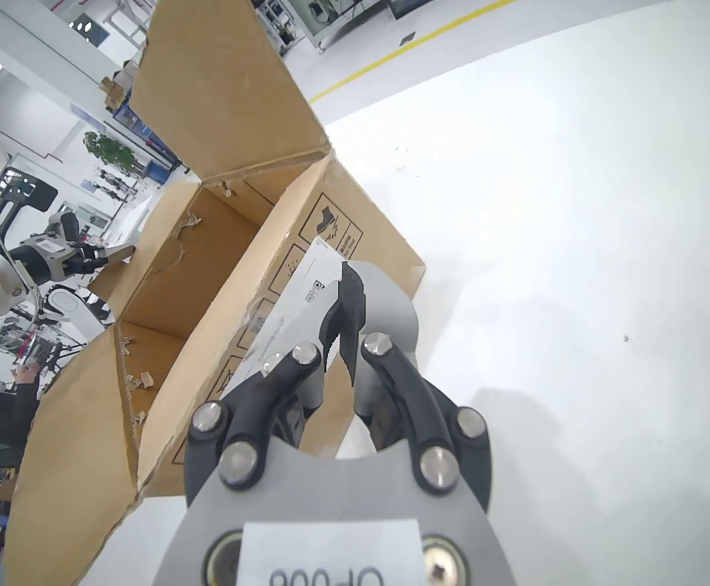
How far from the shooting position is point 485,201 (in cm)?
26.7

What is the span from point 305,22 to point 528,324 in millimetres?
4056

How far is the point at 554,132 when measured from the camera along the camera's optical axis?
25.0 centimetres

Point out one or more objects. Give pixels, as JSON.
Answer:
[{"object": "white paper label", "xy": [288, 316]}]

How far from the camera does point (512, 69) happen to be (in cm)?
31.9

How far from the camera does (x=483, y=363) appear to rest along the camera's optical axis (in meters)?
0.208

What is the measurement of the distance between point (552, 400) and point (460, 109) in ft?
1.183

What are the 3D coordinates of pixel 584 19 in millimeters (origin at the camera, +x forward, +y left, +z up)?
(1028, -1111, 1199)

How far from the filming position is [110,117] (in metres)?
4.511

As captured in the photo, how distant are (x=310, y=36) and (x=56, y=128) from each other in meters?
5.624

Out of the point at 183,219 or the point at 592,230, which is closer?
the point at 592,230

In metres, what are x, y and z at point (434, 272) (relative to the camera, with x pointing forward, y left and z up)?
(0.270, -0.092, 0.009)

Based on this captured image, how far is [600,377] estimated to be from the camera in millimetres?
159

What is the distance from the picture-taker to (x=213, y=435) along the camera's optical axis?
0.065 m

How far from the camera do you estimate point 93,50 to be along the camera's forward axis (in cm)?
404.5

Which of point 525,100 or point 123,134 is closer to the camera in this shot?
point 525,100

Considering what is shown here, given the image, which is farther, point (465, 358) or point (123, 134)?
point (123, 134)

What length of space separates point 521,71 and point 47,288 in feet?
8.325
